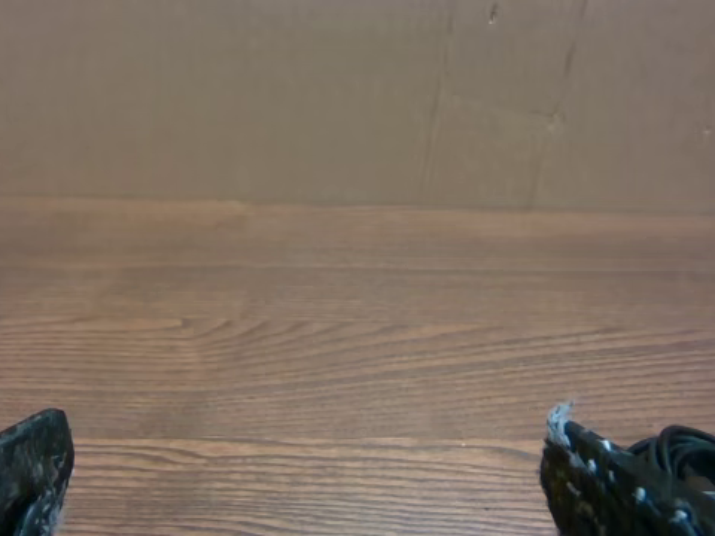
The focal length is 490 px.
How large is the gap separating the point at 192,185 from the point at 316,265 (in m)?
0.225

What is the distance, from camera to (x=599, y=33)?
56.3 centimetres

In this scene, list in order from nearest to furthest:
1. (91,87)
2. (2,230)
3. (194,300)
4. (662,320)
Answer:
(194,300) < (662,320) < (2,230) < (91,87)

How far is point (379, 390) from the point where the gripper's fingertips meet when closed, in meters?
0.253

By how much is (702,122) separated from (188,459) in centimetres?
69.3

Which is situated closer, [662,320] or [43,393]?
[43,393]

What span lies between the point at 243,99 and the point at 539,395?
17.12 inches

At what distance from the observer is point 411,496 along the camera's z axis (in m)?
0.271

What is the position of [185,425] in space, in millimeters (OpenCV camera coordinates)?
(-109, 99, 296)

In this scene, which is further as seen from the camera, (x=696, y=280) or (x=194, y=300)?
(x=696, y=280)

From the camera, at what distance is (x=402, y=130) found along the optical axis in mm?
591

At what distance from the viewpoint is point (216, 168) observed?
23.15 inches

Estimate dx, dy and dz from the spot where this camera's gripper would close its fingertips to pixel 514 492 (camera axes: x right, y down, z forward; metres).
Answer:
(0.098, 0.093, 0.187)

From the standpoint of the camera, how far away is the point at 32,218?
521 mm

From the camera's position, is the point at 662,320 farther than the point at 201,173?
No

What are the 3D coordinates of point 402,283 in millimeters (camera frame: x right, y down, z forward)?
(42, 15, 467)

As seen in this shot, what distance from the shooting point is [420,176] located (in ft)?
2.041

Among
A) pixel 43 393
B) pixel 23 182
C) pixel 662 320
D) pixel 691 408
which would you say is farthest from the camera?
pixel 23 182

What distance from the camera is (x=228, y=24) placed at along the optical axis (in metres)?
0.511

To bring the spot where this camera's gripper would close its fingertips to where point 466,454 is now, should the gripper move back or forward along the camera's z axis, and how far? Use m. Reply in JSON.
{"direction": "forward", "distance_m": 0.206}

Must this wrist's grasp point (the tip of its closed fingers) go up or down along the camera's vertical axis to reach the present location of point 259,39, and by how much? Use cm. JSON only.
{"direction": "up", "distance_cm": 28.5}

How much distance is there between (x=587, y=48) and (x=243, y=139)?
408 millimetres

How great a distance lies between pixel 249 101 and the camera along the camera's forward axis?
55.4 centimetres

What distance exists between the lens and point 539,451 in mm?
309

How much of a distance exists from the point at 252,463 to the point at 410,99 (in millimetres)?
448

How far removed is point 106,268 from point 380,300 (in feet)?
0.862

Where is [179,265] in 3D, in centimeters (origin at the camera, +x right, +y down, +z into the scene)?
(-17.4, -0.2, 45.9)
